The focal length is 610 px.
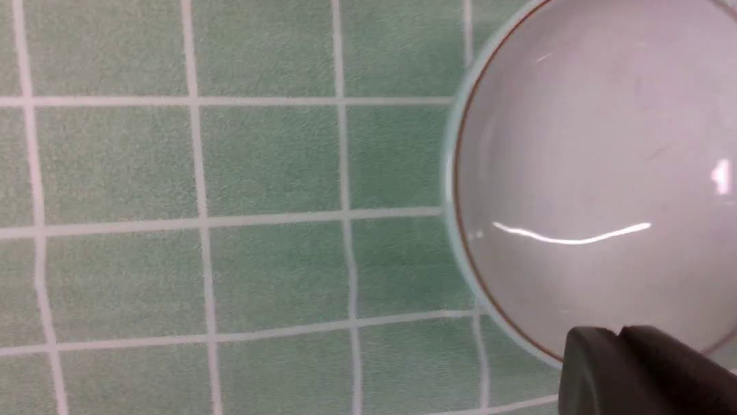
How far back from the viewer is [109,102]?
19.8 centimetres

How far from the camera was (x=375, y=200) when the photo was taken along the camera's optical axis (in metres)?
0.225

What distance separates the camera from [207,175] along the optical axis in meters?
0.207

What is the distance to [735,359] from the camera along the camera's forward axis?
0.908 ft

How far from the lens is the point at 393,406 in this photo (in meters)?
0.232

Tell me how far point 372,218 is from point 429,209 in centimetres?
2.3

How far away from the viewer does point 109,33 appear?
7.75 inches

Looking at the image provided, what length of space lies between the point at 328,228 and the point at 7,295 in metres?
0.103

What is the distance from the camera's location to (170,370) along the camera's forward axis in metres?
0.208

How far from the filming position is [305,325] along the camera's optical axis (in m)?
0.220

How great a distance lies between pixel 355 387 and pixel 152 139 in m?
0.113

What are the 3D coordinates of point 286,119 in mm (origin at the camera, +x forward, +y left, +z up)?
(214, 29, 31)

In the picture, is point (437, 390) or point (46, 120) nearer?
point (46, 120)

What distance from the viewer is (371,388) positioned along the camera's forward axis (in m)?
0.229

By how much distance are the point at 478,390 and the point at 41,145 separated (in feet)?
0.583

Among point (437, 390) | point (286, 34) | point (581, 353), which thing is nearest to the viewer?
point (581, 353)

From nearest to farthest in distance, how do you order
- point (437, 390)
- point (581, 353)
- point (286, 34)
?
1. point (581, 353)
2. point (286, 34)
3. point (437, 390)

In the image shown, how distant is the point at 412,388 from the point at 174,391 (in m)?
0.086

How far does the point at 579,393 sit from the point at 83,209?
0.525 ft

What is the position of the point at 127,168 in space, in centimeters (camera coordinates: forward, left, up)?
(20.0, 7.8, 1.3)

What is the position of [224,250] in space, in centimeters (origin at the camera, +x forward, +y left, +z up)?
(21.0, 4.9, -1.5)

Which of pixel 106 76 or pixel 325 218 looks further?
pixel 325 218

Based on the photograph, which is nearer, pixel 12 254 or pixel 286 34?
pixel 12 254
